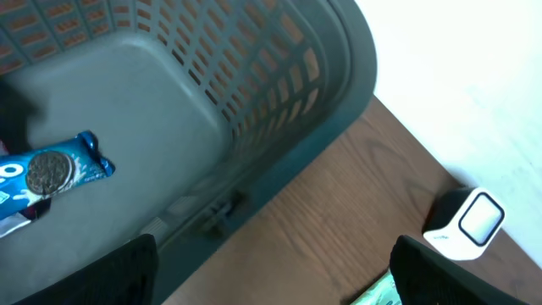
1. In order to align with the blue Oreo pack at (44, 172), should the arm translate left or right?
Left.
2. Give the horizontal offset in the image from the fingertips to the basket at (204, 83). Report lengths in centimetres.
Left by 9.3 centimetres.
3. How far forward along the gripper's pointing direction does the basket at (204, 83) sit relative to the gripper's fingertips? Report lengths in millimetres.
305 millimetres.
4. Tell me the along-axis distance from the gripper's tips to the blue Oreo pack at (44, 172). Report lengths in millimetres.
160 millimetres.
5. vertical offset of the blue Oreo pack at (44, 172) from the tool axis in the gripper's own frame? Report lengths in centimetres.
Down by 6.3 centimetres.
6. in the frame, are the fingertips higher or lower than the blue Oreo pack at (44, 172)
Lower.
